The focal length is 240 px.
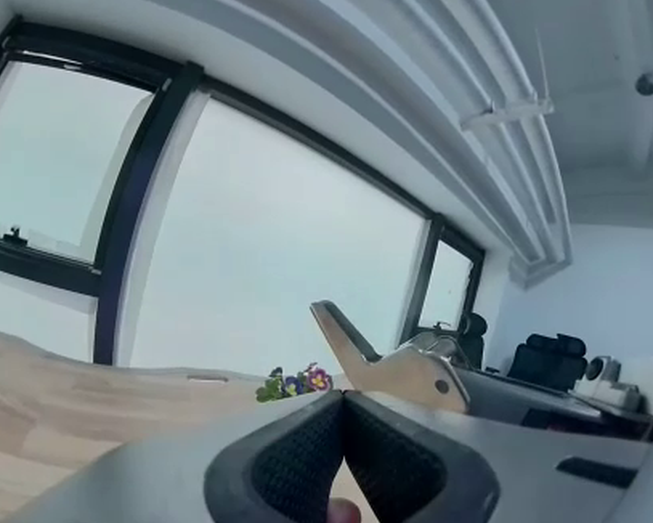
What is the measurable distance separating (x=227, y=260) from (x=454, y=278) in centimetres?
177.2

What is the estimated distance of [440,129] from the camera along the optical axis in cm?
109.5

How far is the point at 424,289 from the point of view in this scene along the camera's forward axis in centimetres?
159.1

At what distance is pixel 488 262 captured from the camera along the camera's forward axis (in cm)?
202.3

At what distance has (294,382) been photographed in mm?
493

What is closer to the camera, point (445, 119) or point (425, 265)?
point (445, 119)

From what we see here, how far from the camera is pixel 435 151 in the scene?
1.175m

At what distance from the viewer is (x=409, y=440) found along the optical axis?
2.39 inches

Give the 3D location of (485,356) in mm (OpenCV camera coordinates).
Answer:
(1422, 848, 1822)

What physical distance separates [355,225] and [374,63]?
2.621ft

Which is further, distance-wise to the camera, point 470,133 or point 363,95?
point 470,133

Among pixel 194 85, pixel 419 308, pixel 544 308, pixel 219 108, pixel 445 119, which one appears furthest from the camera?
pixel 544 308

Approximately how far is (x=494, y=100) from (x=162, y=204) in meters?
1.417

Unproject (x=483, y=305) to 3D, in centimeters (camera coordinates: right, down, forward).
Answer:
(144.4, 39.6, 195.0)

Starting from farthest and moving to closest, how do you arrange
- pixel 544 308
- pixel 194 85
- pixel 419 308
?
pixel 544 308, pixel 419 308, pixel 194 85

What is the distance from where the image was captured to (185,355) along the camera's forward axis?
3.045 ft

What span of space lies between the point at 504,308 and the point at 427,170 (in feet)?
5.672

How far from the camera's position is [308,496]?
0.066 meters

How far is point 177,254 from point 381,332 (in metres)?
1.257

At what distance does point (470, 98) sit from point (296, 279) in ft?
3.706

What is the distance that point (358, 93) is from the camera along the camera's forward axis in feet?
2.857

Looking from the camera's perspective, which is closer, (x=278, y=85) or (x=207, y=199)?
(x=278, y=85)

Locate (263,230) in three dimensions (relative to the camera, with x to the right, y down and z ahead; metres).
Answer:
(-0.283, -0.143, 1.075)
